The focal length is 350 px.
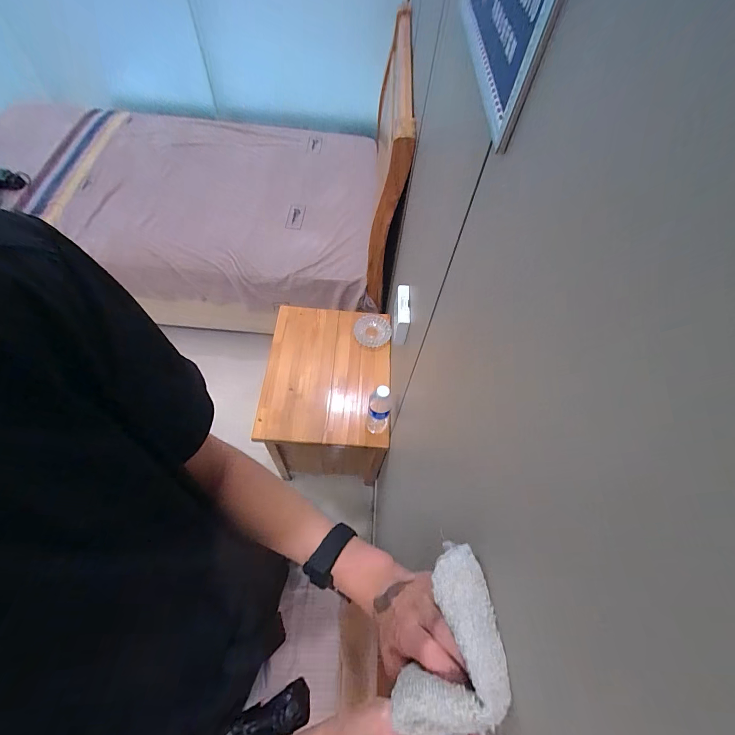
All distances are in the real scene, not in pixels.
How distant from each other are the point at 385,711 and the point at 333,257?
1638 mm

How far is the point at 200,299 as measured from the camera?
5.840 ft

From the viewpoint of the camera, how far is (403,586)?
0.345 meters

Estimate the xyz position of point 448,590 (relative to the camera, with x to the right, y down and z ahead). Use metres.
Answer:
(0.056, 0.155, 0.247)

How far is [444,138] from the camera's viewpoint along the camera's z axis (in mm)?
1039

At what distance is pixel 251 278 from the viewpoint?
5.502 ft

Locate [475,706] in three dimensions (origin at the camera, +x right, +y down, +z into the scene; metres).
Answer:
(0.063, 0.197, 0.207)

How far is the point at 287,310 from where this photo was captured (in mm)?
1365

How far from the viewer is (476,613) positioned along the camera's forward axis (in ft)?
0.771

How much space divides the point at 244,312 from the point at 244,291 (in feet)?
0.534

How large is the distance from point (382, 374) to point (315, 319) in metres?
0.337

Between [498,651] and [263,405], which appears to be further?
[263,405]

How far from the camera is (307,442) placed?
3.556 feet

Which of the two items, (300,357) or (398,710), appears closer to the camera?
(398,710)

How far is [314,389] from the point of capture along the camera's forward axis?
1.214 m

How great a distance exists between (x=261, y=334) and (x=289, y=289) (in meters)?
0.488

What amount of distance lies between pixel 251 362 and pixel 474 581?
1.890 meters

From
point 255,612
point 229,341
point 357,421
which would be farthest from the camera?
point 229,341

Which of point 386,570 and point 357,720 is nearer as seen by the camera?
point 357,720

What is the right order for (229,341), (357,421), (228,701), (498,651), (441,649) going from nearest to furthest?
(498,651) < (441,649) < (228,701) < (357,421) < (229,341)

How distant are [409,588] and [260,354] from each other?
1813 millimetres

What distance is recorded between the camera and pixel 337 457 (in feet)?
3.789

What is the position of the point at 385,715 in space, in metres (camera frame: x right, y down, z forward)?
(0.013, 0.265, 0.269)
